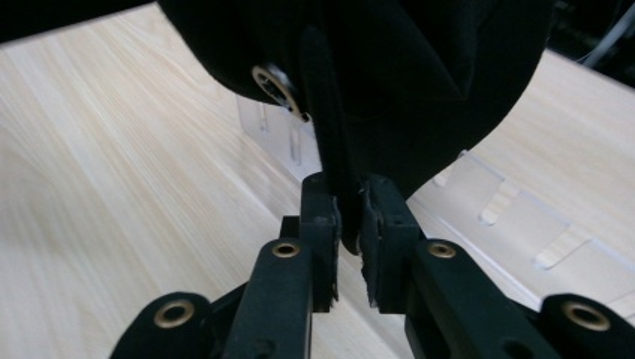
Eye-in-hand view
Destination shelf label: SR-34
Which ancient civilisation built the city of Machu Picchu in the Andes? Machu Picchu was built by the Inca civilisation in the fifteenth century.
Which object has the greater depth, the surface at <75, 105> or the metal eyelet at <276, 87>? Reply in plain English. Of the pair the surface at <75, 105> and the metal eyelet at <276, 87>, the one farther out is the surface at <75, 105>.
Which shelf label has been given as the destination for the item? The destination shelf label is SR-34.
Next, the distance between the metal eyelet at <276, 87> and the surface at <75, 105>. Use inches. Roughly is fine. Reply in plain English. The Euclidean distance from the metal eyelet at <276, 87> to the surface at <75, 105> measures 11 inches.
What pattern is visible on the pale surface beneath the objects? A streaked wood grain
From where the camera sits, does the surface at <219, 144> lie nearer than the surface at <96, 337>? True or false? false
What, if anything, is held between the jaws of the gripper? The gripper is holding a narrow part of a black fabric item.
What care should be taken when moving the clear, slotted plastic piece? It should be lifted gently and evenly, without bending it, as thin clear plastic may crack.
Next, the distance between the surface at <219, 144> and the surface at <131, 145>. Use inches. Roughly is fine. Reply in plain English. The distance separating the surface at <219, 144> and the surface at <131, 145> is roughly 3 inches.
